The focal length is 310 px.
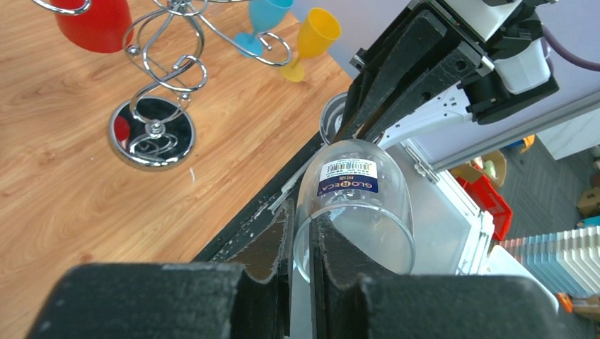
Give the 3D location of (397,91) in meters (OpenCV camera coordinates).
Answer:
(0.073, -0.064, 0.242)

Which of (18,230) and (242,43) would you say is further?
(242,43)

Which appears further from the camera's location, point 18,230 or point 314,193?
point 18,230

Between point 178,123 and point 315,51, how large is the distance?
33.8 cm

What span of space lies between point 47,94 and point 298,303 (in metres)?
0.57

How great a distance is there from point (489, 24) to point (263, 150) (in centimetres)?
51.4

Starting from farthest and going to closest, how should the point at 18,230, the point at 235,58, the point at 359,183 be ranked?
1. the point at 235,58
2. the point at 18,230
3. the point at 359,183

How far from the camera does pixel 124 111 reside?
21.08 inches

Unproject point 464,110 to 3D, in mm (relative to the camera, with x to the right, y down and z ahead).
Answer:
(277, -108, 530)

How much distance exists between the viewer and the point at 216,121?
2.094ft

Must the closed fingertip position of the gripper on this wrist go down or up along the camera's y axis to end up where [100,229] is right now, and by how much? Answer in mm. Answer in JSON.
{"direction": "down", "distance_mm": 73}

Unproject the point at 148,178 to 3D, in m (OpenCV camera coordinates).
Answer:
(-0.276, 0.010, 0.535)

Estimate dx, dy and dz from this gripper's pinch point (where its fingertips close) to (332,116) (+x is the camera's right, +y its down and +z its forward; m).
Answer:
(0.027, -0.071, 0.140)

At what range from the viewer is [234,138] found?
2.116 feet

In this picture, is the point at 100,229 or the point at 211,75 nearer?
the point at 100,229

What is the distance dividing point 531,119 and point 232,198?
0.71m

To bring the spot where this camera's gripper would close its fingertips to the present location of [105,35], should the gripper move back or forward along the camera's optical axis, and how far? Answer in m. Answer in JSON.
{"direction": "forward", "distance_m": 0.226}

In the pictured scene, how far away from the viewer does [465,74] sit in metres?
0.22

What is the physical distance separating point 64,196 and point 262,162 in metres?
0.35

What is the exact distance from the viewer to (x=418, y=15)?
20.9 centimetres

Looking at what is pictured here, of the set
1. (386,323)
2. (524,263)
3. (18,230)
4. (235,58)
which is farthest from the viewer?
(524,263)

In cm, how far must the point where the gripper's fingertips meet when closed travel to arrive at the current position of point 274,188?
50.7

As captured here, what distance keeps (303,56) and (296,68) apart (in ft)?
0.25

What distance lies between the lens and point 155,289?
3.2 centimetres

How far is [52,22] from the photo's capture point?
0.55 metres

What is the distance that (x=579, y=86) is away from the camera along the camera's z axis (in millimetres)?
645

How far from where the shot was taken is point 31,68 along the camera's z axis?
50.4 cm
